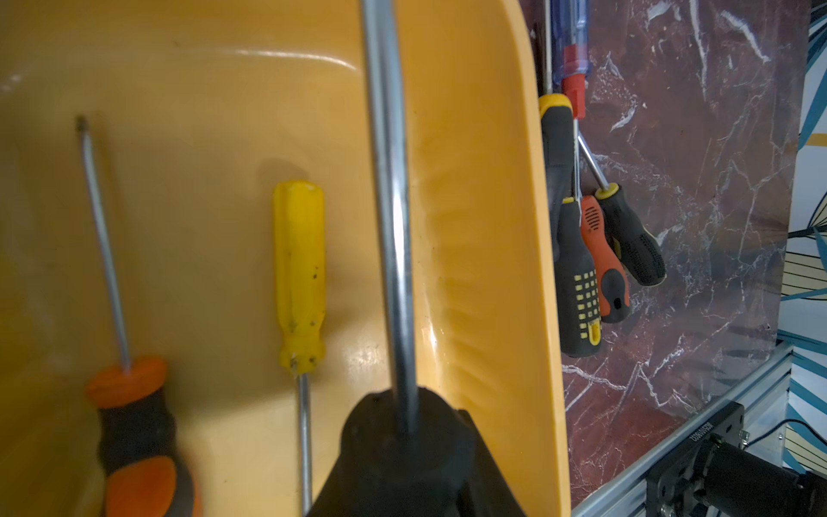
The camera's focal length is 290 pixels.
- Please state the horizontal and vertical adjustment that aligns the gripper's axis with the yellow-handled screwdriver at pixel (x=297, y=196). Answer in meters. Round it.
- 0.04 meters left / 0.06 meters up.
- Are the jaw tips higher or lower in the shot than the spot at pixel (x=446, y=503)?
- Higher.
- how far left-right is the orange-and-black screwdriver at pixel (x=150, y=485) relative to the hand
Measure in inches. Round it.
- 3 inches left.
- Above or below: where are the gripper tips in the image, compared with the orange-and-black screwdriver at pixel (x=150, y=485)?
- Above.
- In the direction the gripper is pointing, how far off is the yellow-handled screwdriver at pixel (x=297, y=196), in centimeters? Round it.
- Roughly 4 centimeters.
